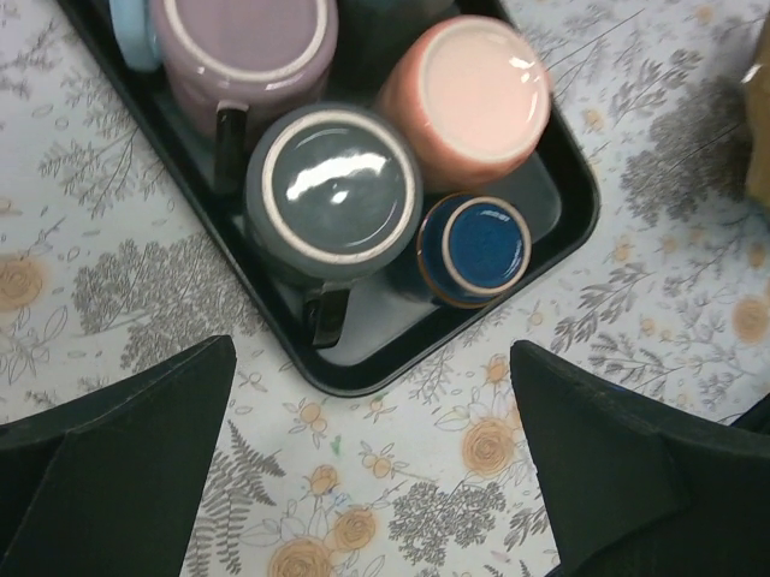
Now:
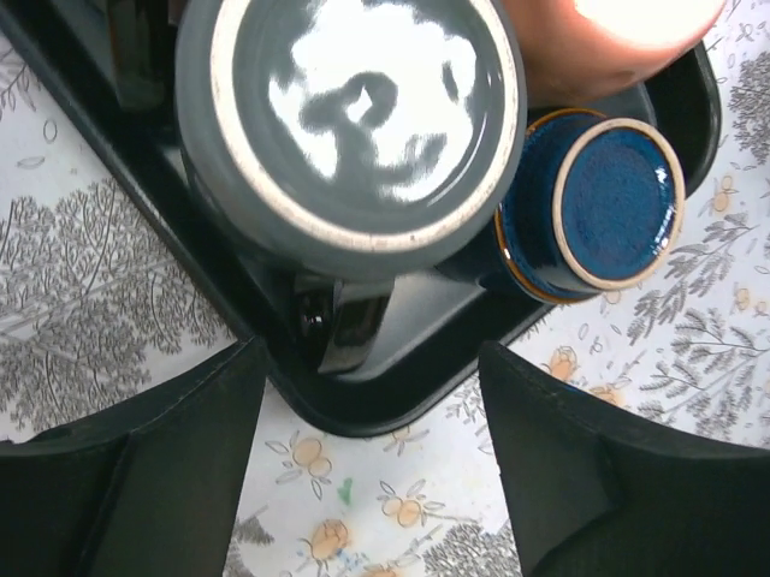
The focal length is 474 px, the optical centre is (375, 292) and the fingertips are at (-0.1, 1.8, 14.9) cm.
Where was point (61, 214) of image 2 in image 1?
[172, 252]
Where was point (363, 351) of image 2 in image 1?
[338, 333]
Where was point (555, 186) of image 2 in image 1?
[443, 235]
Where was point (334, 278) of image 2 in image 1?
[318, 278]
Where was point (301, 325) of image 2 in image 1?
[308, 321]
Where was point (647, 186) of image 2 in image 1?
[504, 235]
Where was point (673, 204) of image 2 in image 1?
[521, 245]
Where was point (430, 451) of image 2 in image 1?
[397, 422]
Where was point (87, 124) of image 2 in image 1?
[194, 202]
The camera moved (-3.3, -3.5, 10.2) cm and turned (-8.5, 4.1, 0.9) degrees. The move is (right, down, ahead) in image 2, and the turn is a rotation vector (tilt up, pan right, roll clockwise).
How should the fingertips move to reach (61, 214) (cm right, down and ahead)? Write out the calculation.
Match in image 1: (172, 252)
Lens distortion: small
With the camera's turn undone = (172, 252) rotated by (8.5, -4.1, -0.9) degrees = (124, 181)
Disparity in x = 124 - 61 = 63 px
Pixels from centre = 124 - 375 = -251 px
Depth = (focal length * move right - pixels from centre * move ahead) / disparity = (474 * (-3.3) - (-251) * 10.2) / 63 = (-1564.2 - (-2560.2)) / 63 = 996 / 63 = 15.8 cm
Right of the camera: about -10.6 cm
Down from the camera: about -2.7 cm
From the fingertips = (right, down, depth) - fingertips = (-10.6, -2.7, 15.8) - (-0.1, 1.8, 14.9) = (-10.5, -4.5, 0.9) cm
If I closed now, would that point be between the fingertips? no
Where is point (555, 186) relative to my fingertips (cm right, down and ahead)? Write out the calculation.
Match in image 1: (443, 235)
Lens distortion: small
With the camera's turn undone = (443, 235) rotated by (8.5, -4.1, -0.9) degrees = (409, 162)
Disparity in x = 409 - 555 = -146 px
Pixels from centre = 409 - 375 = 34 px
Depth = (focal length * move right - pixels from centre * move ahead) / disparity = (474 * (-3.3) - 34 * 10.2) / (-146) = (-1564.2 - 346.8) / (-146) = -1911 / (-146) = 13.1 cm
Right of the camera = (x - centre x) * depth / focal length = (555 - 375) * 13.1 / 474 = 5.0 cm
Down from the camera = (y - centre y) * depth / focal length = (186 - 292) * 13.1 / 474 = -2.9 cm
From the fingertips = (right, down, depth) - fingertips = (5.0, -2.9, 13.1) - (-0.1, 1.8, 14.9) = (5.1, -4.7, -1.8) cm
If I closed now, would that point be between the fingertips? no
